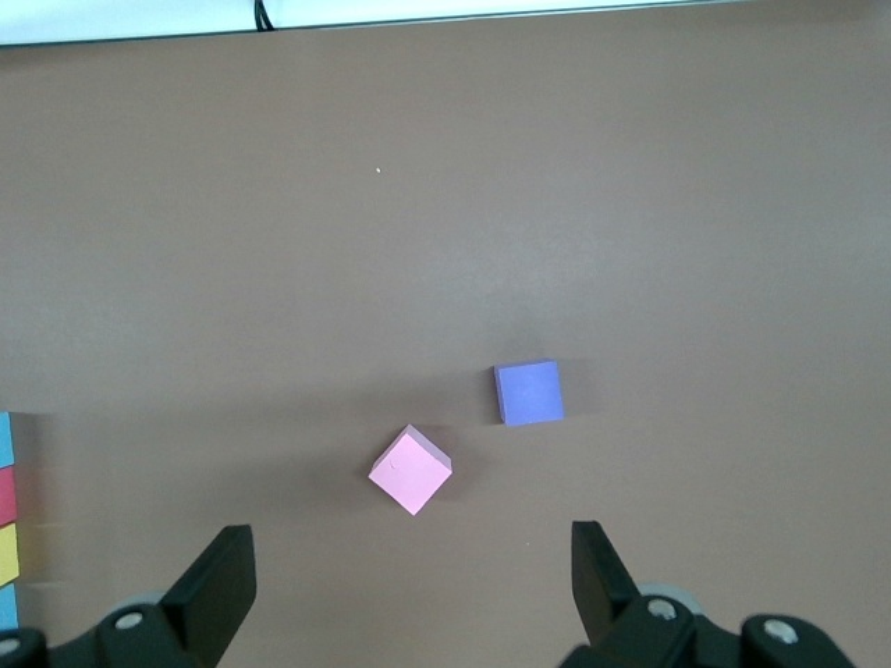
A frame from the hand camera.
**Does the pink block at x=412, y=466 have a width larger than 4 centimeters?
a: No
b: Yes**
b

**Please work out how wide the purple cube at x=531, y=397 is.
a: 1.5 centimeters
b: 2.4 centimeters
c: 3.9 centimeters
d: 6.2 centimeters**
d

